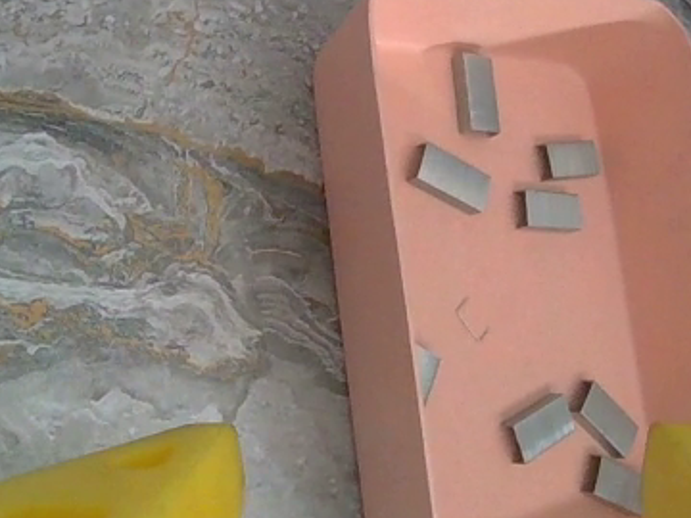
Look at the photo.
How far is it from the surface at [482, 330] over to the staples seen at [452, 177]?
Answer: Looks like 1.9 in.
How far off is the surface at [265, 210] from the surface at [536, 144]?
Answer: 4.0 in
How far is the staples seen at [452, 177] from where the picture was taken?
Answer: I'd say 9.0 in.
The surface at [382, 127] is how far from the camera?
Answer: About 6.8 in from the camera.
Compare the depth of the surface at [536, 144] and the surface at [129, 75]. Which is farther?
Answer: Looks like the surface at [536, 144].
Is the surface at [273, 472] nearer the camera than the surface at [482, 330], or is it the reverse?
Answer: Should be the surface at [273, 472].
